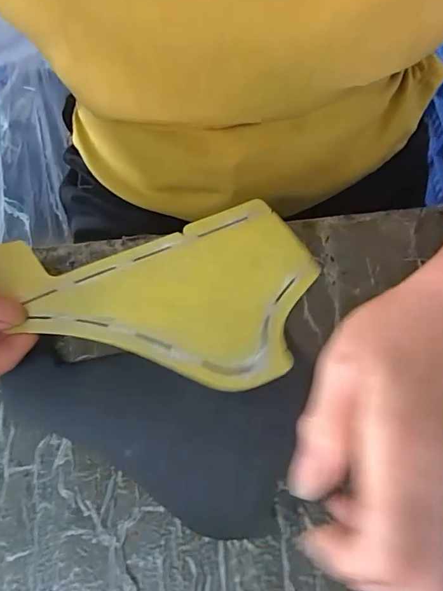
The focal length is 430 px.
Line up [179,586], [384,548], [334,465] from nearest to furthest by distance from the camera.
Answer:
1. [384,548]
2. [334,465]
3. [179,586]

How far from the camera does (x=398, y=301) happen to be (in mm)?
201

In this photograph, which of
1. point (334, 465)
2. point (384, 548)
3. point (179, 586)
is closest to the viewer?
point (384, 548)

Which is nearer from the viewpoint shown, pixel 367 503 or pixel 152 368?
pixel 367 503

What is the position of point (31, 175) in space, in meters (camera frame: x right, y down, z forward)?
(-0.271, -0.171, 0.585)

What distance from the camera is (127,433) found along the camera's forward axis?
24.0cm

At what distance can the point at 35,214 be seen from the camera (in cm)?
60.7

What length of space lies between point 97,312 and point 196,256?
2.72 inches

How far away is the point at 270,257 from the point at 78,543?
0.625 ft

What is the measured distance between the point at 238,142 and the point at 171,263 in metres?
0.104

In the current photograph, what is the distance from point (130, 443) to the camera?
23.9cm

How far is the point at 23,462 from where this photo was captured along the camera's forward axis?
242mm

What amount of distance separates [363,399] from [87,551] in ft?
0.543

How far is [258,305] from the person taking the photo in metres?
0.252

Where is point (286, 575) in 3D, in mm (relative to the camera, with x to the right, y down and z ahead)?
(32, 142, 227)

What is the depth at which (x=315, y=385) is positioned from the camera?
19.9 cm

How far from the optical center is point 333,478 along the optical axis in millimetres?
182

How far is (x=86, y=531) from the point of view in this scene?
232 mm

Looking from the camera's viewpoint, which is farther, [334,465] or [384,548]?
[334,465]

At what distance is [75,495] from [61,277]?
0.122 m

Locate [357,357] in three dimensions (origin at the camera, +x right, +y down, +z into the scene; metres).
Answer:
(0.059, 0.026, 0.190)

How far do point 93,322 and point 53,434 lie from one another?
0.227 ft

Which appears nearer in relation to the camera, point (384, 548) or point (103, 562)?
point (384, 548)
